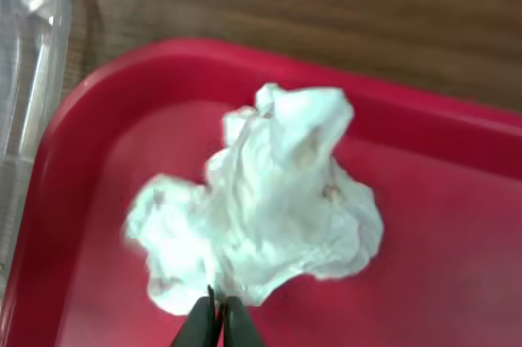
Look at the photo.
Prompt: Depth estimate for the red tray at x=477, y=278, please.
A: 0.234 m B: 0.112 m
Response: B

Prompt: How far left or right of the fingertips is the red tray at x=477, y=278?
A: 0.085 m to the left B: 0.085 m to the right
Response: B

